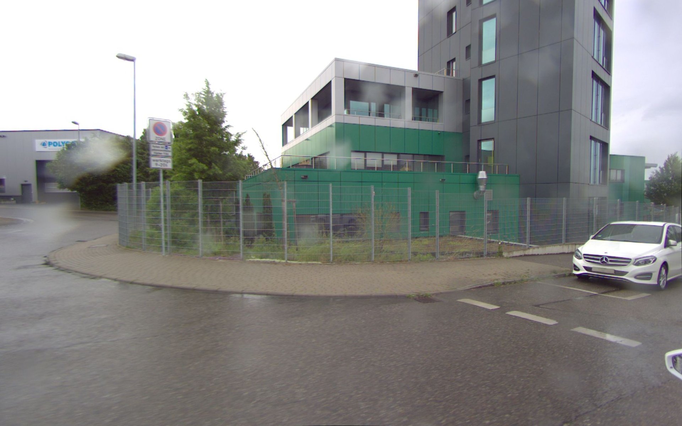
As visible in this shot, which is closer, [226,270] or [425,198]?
[226,270]

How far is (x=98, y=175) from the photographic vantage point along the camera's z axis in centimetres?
3310

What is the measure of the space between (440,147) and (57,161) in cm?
3382

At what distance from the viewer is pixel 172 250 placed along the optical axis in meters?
10.6

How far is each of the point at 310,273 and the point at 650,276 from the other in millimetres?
7820

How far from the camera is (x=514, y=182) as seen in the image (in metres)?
23.2

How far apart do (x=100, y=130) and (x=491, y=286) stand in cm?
4570

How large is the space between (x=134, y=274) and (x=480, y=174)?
62.8 feet

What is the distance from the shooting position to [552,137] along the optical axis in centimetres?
2171

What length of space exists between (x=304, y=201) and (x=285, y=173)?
1.64 meters

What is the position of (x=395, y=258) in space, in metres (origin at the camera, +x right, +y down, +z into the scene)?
(1.59, 1.28, 10.77)

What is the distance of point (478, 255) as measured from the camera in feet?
38.8

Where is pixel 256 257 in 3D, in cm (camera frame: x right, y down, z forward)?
(-236, 111, 953)

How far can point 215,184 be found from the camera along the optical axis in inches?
516

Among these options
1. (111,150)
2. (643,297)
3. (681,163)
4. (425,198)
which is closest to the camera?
(643,297)

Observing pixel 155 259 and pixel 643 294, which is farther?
pixel 155 259

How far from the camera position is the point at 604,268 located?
837 centimetres

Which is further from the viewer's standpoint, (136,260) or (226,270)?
(136,260)

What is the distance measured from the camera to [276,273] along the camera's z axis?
26.0ft

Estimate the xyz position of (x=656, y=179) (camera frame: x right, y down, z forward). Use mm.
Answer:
(35554, -3968, 39766)

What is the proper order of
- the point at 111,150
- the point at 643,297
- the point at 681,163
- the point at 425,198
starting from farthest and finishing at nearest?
the point at 681,163 → the point at 111,150 → the point at 425,198 → the point at 643,297

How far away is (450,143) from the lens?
2783 cm

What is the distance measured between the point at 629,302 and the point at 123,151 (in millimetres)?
39567
